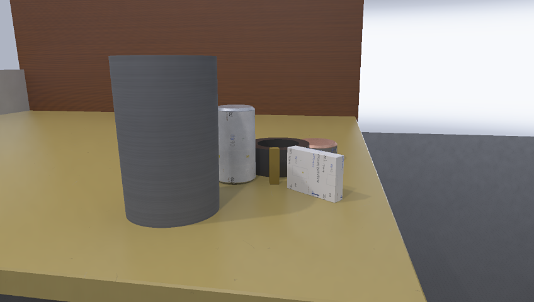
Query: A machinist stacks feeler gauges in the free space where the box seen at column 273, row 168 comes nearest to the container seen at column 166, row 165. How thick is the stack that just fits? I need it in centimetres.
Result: 10 cm
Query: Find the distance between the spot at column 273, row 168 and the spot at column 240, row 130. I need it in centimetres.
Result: 8 cm
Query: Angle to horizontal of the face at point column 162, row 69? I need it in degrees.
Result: 90 deg
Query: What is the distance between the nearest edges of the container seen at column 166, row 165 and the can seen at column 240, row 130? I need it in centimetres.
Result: 6 cm
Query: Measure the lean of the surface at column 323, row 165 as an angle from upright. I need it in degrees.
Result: 0 deg
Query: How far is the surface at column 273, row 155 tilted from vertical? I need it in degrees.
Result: 0 deg
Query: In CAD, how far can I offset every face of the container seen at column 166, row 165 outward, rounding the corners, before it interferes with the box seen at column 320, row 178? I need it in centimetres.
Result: 11 cm
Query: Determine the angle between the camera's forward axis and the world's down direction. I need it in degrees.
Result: 77 deg
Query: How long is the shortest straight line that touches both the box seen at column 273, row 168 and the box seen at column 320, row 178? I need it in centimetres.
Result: 2 cm
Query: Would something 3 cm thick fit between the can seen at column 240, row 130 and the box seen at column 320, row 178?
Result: yes
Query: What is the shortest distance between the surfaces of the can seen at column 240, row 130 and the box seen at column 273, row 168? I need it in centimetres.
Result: 3 cm
